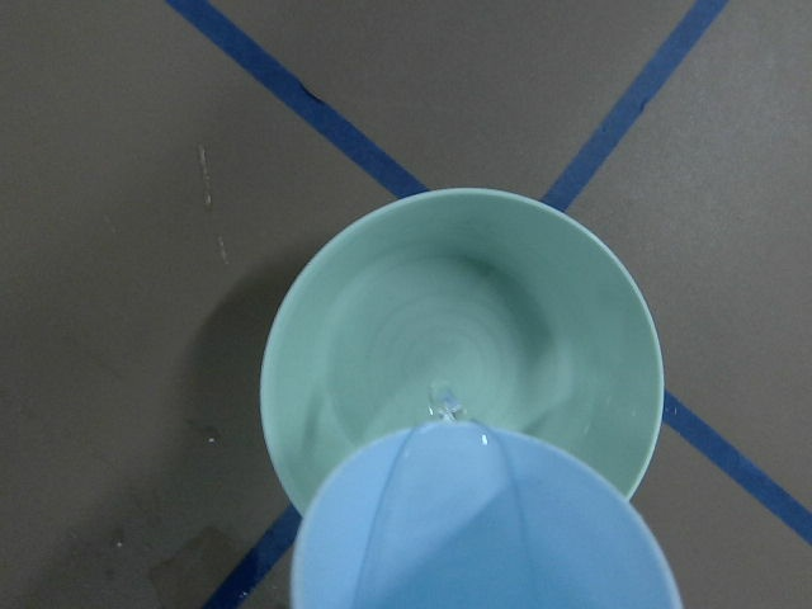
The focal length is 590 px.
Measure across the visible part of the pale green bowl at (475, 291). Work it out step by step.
Physical size ≈ 11.7 cm
Opposite edges: (266, 356), (656, 336)
Size in the image = √((656 − 266)² + (356 − 336)²) = 391 px
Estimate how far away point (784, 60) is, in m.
0.227
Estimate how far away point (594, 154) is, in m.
0.221
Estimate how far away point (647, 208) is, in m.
0.223
